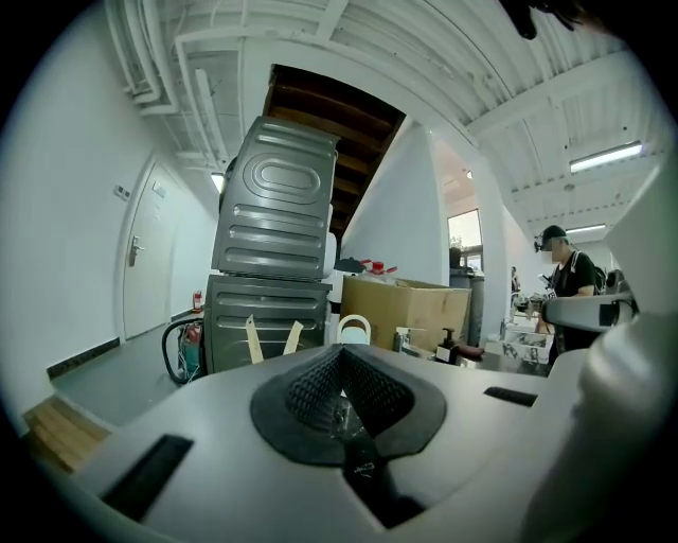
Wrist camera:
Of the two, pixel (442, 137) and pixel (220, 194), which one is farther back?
pixel (442, 137)
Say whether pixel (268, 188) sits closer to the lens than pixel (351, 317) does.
nope
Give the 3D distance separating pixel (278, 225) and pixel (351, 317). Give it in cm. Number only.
49.3
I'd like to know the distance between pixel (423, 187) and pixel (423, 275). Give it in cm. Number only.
75.0
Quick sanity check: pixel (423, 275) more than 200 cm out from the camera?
nope
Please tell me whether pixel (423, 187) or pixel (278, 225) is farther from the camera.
pixel (423, 187)
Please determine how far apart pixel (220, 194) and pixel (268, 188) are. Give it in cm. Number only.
24.0
